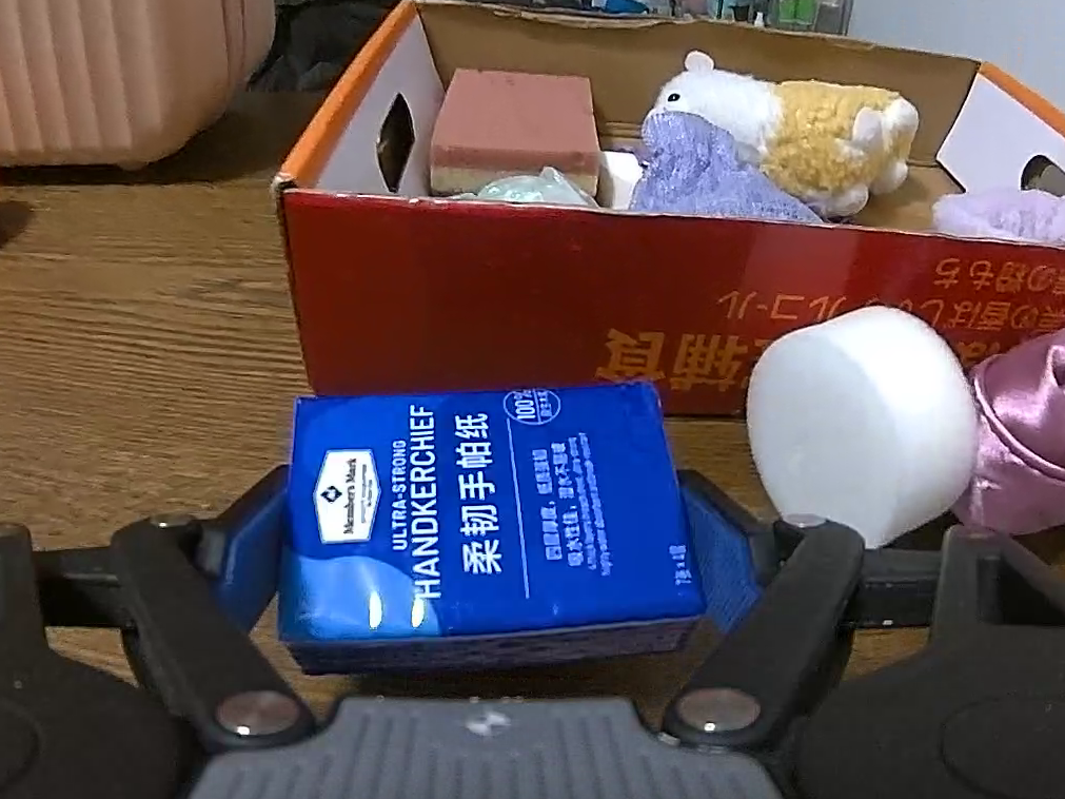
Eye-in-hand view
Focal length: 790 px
A point one quarter of the way from the blue tissue pack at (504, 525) toward the white foam roll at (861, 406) lies on which side of the blue tissue pack, right or left?
[A] right
[B] left
A
If the blue tissue pack were nudged slightly to the left from the camera's view, would the blue tissue pack and the white foam roll end up further apart or closer together?
[A] further apart
[B] closer together
A
